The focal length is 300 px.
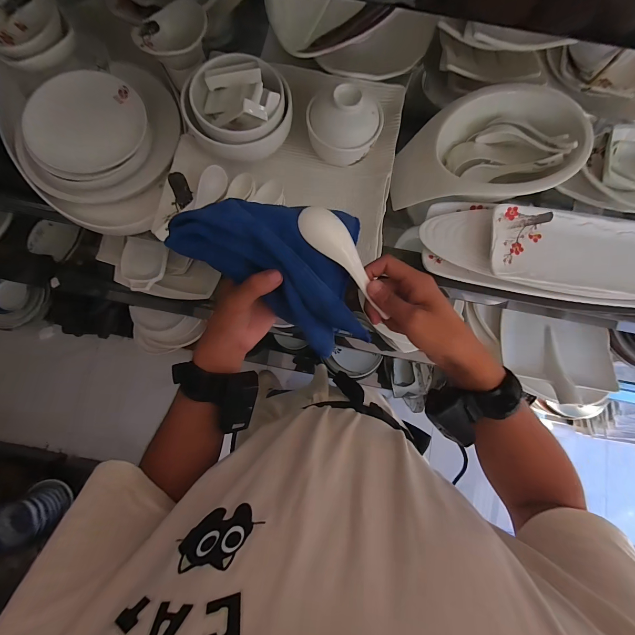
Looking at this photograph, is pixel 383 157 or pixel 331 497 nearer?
pixel 331 497

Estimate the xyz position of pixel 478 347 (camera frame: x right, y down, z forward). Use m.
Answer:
(0.153, 0.029, 0.284)

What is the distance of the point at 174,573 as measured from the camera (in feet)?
0.612

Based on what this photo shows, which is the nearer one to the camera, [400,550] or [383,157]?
[400,550]

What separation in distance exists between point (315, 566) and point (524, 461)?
28.1 cm

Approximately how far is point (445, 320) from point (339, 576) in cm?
20.7

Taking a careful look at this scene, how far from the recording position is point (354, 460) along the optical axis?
0.290m

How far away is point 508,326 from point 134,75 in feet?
2.925

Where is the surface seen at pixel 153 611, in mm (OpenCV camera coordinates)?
(-91, 164, 166)

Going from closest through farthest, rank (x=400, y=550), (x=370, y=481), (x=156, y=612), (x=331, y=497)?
(x=156, y=612) < (x=400, y=550) < (x=331, y=497) < (x=370, y=481)

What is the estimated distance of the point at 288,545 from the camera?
0.646 feet

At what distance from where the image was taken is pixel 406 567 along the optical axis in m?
0.188

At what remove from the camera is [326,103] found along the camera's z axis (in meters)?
0.402

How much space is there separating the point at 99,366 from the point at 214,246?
157.2cm

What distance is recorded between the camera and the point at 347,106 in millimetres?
396

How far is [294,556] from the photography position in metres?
0.190

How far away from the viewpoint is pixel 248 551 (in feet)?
0.635

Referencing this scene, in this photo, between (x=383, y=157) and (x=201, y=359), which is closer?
(x=201, y=359)

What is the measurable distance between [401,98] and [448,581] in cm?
60.6

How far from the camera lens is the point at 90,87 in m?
0.447

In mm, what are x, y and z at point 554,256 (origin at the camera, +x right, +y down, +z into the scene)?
(358, -92, 448)

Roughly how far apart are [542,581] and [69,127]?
2.464ft

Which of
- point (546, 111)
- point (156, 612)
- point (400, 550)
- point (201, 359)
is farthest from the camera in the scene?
point (546, 111)
